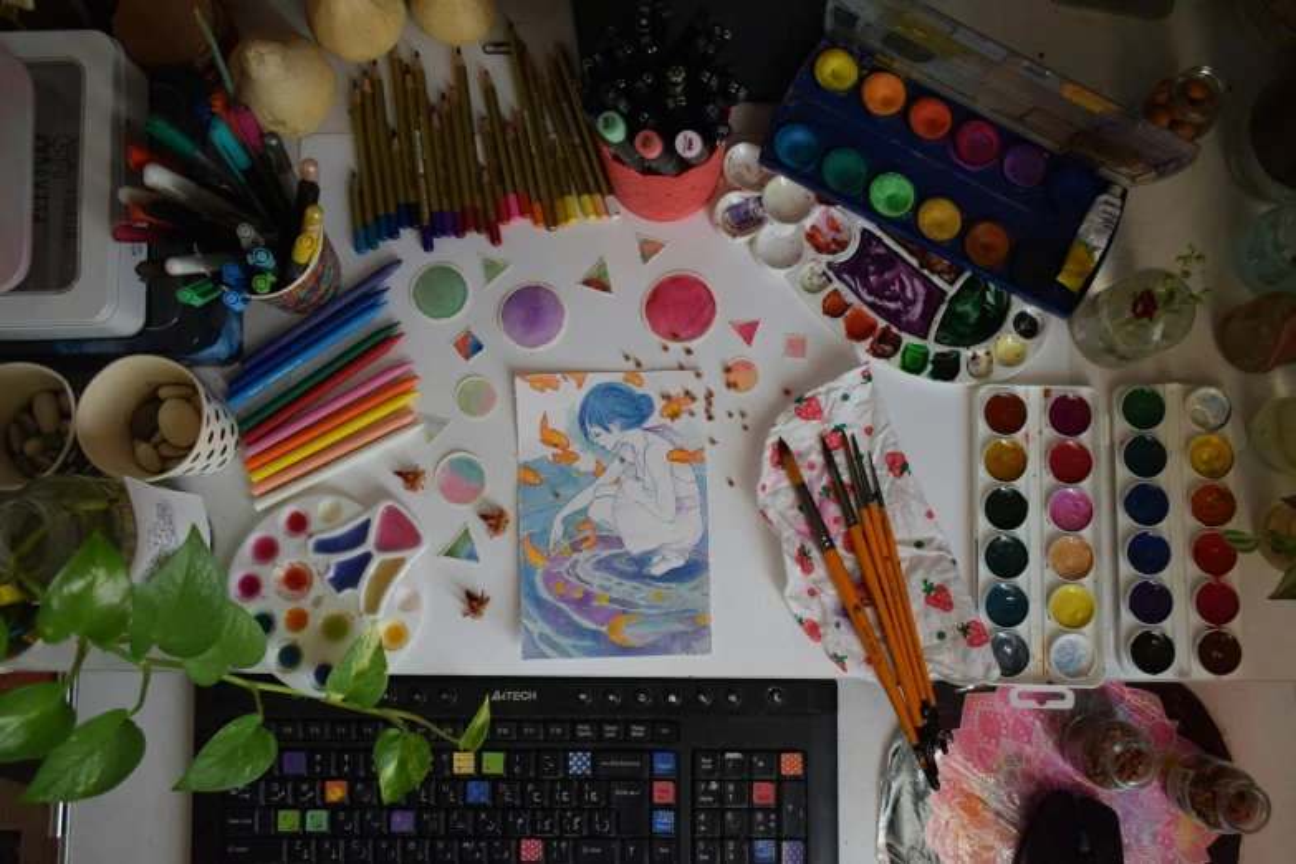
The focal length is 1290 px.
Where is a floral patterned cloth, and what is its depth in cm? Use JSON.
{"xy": [907, 520], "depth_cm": 90.1}
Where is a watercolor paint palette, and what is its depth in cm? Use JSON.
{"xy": [944, 177], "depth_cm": 89.9}
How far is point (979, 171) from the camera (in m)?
0.900
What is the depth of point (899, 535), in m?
0.902
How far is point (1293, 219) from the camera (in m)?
0.874
